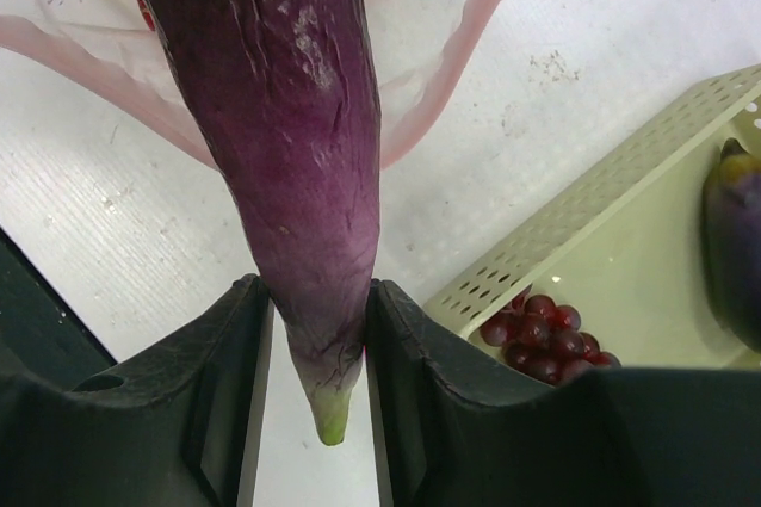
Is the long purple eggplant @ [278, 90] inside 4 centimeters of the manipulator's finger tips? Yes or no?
No

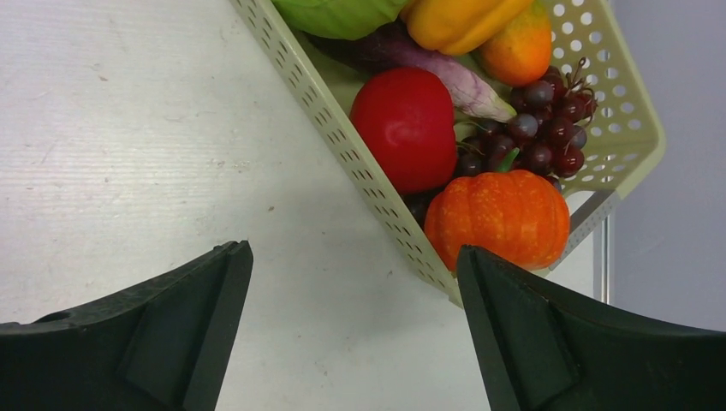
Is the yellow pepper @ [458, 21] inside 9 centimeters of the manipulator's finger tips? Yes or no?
No

